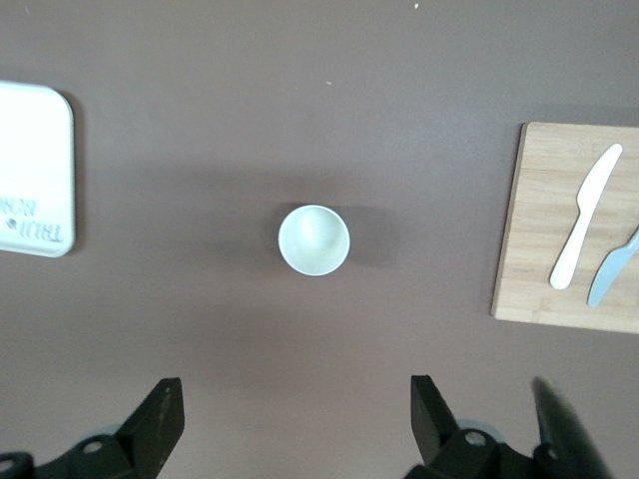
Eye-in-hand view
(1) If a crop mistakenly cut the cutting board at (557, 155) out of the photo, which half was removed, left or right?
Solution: Right
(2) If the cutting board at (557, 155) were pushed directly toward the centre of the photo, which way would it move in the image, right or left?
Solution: Left
